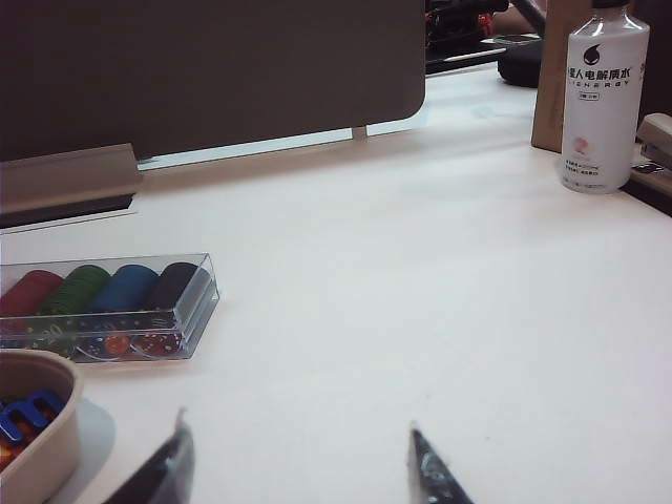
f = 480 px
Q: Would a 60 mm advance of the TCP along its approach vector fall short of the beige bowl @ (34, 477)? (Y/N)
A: Y
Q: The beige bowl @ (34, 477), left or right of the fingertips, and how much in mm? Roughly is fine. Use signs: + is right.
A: -140
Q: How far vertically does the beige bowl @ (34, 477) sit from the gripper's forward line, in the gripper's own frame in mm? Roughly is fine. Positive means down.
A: +130
